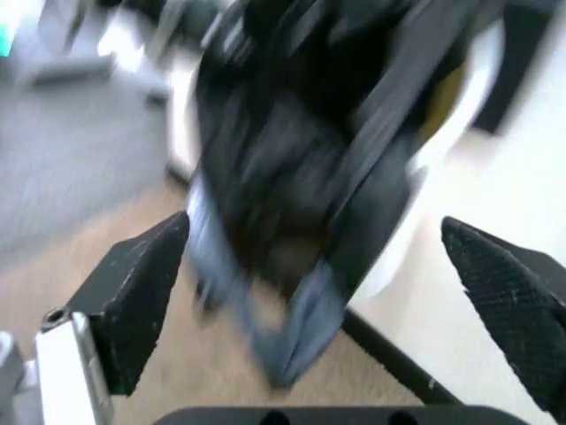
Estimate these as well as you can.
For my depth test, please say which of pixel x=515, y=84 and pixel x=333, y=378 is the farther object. Pixel x=333, y=378 is the farther one.
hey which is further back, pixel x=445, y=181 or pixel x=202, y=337 Pixel x=202, y=337, I'd say.
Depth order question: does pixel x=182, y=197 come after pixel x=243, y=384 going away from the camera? yes
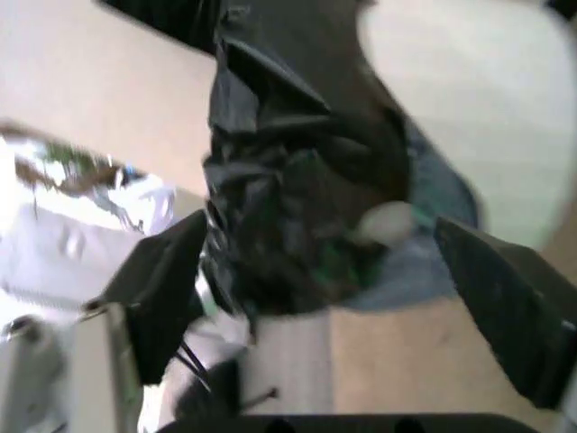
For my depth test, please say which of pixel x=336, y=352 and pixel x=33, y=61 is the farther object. Pixel x=336, y=352 is the farther one.
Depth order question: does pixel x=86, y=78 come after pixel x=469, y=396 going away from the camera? yes
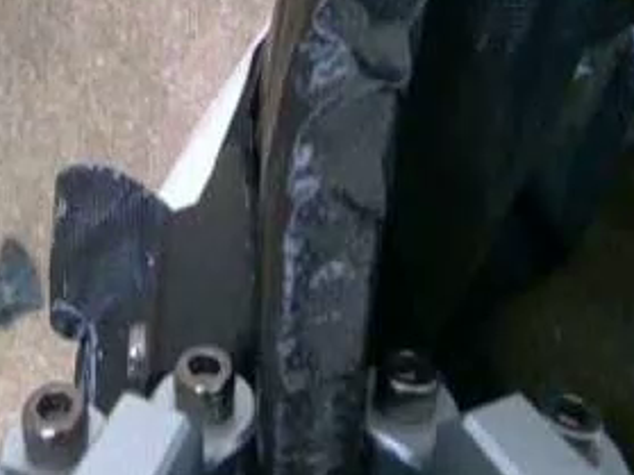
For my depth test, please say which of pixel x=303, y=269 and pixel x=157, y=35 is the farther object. Pixel x=157, y=35 is the farther one.
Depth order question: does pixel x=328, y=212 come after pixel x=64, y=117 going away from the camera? no
